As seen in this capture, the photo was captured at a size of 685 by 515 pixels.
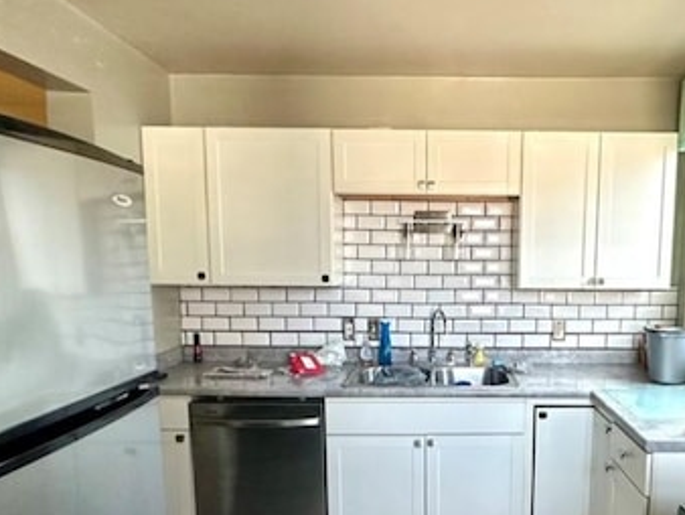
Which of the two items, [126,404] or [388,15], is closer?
[126,404]

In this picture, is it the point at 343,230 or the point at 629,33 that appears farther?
the point at 343,230

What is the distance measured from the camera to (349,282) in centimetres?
312

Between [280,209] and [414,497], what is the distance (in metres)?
1.59

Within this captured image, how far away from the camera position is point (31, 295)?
3.34ft

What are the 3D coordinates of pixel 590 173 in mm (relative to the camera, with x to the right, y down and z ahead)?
(1263, -422, 2687)

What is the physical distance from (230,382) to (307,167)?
1132 millimetres

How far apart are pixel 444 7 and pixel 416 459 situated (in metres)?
1.93

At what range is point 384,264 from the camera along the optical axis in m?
3.11

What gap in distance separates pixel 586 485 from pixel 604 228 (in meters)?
1.29

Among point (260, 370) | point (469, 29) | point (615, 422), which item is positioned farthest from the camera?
point (260, 370)

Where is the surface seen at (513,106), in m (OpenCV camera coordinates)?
(0.95, -0.80, 3.00)

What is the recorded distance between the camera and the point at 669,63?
261 centimetres

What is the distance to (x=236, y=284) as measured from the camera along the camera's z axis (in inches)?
120

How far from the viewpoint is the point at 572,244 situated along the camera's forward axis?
271 cm

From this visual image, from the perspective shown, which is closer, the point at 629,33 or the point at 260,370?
the point at 629,33

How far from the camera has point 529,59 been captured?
8.86 feet

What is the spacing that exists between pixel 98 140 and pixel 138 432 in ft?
5.70

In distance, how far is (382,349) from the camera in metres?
2.97

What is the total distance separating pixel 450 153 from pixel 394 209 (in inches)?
18.4

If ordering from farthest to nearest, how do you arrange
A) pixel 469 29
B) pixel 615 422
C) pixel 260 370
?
pixel 260 370 > pixel 469 29 > pixel 615 422

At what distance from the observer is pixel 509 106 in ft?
9.85

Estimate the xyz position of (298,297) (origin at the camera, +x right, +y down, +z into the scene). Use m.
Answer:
(-0.21, 0.24, 3.18)
